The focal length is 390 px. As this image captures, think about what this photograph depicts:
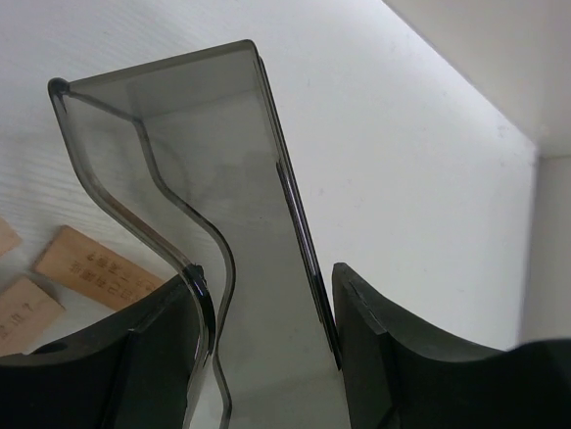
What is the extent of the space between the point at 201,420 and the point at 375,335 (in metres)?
0.184

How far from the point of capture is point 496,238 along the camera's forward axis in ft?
1.468

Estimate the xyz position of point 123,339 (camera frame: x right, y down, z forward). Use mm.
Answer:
(-33, 26, 78)

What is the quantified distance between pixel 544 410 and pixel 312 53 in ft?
0.930

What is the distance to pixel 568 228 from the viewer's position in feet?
1.767

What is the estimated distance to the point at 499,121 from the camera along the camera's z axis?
454 millimetres

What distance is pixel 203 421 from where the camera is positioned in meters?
0.223

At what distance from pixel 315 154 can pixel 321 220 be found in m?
0.049

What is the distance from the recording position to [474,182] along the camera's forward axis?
16.51 inches

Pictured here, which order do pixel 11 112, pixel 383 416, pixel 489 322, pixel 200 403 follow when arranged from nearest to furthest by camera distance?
pixel 383 416 → pixel 11 112 → pixel 200 403 → pixel 489 322

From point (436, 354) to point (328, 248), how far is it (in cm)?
22.8

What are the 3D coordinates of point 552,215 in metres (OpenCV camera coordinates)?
(0.385, 0.002, 0.555)

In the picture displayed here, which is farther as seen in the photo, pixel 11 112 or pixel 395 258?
pixel 395 258

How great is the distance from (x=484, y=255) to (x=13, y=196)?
1.423 ft

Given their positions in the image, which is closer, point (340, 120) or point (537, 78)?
point (340, 120)

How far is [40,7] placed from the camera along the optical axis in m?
0.182

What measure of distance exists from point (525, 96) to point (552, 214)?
0.210 metres

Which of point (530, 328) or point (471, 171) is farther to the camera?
point (530, 328)

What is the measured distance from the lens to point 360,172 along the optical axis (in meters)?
0.313

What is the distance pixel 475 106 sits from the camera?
16.54 inches

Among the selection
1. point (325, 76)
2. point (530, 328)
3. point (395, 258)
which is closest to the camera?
point (325, 76)

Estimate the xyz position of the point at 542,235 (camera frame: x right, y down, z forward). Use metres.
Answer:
(0.364, 0.030, 0.547)

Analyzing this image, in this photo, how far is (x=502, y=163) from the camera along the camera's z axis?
458 mm
